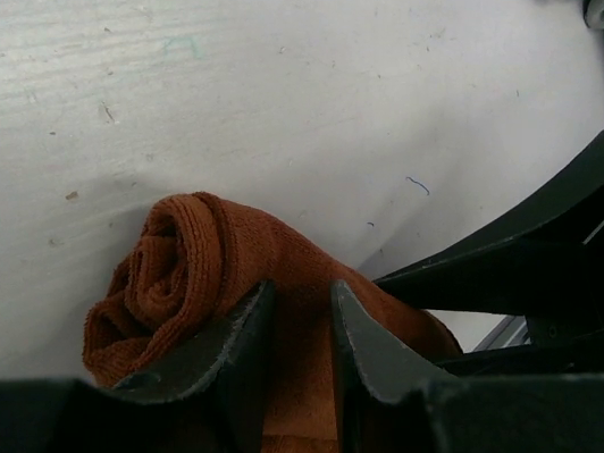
Question: Let me know the depth of pixel (600, 332).
Answer: approximately 12.8 cm

Question: Estimate how far pixel (600, 332) lies from pixel (123, 149) in the physical scene.
Answer: approximately 16.3 cm

Question: Of pixel (57, 203) and pixel (74, 385), which one is farther from the camera?
Answer: pixel (57, 203)

Question: Is pixel (358, 198) nearer the camera than pixel (275, 334), or is it the reverse?
Answer: pixel (275, 334)

